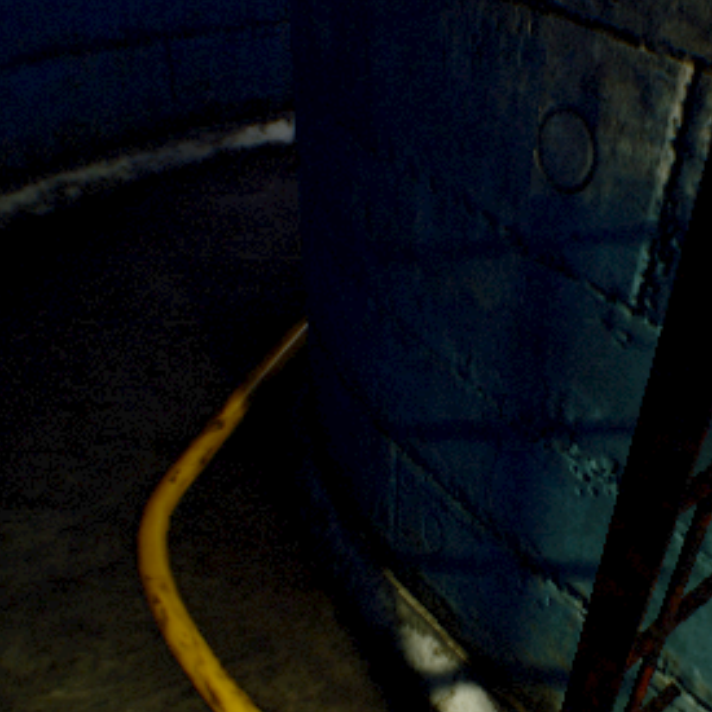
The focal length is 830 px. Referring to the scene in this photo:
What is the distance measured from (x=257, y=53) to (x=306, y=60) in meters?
3.01

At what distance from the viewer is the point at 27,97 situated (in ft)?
13.3

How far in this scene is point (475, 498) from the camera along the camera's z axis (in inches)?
66.2

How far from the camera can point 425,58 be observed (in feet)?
4.60

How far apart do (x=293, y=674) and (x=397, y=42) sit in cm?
149

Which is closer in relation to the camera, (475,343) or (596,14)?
(596,14)

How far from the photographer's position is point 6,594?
7.77ft

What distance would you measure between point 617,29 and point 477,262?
472 millimetres

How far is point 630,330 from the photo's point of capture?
118 centimetres

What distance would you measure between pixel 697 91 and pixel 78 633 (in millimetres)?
1976

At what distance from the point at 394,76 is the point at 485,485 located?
2.50 ft

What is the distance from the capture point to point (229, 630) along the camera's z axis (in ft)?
7.32

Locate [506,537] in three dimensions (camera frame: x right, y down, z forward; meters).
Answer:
(0.31, 0.37, 1.63)

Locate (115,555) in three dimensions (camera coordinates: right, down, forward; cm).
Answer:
(-65, 58, 247)

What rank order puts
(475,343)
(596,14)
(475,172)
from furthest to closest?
(475,343) → (475,172) → (596,14)

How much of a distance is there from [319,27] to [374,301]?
1.74ft

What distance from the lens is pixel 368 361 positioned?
193 cm

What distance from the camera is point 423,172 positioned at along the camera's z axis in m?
1.50

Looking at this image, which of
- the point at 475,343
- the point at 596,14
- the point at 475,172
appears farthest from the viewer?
the point at 475,343

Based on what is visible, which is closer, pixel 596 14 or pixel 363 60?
pixel 596 14

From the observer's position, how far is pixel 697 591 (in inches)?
44.9

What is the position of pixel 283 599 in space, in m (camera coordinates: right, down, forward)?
(-0.18, 0.68, 2.31)
